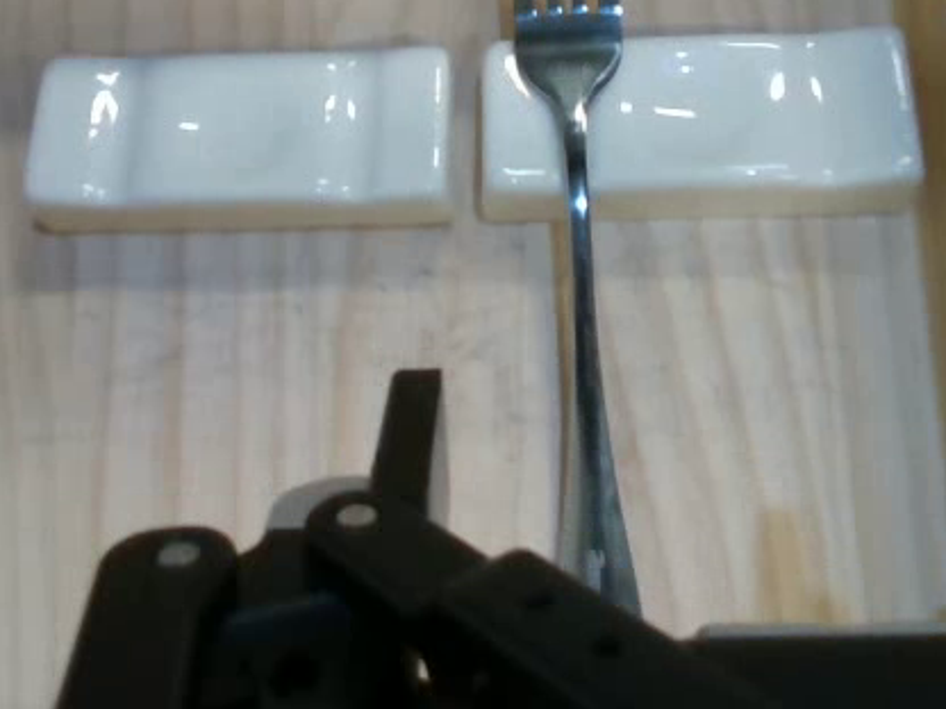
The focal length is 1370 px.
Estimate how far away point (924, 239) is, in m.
0.333
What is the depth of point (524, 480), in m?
0.328
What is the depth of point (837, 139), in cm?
32.5
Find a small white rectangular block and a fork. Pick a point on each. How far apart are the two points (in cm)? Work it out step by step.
Small white rectangular block: at (312, 139), depth ≈ 33.5 cm
Fork: at (569, 44), depth ≈ 33.2 cm
Gap across the image ≈ 6.7 cm
Depth gap = 33.5 - 33.2 = 0.3 cm
Distance = √(gap across the image² + depth gap²) = √(6.7² + 0.3²) = 6.7 cm
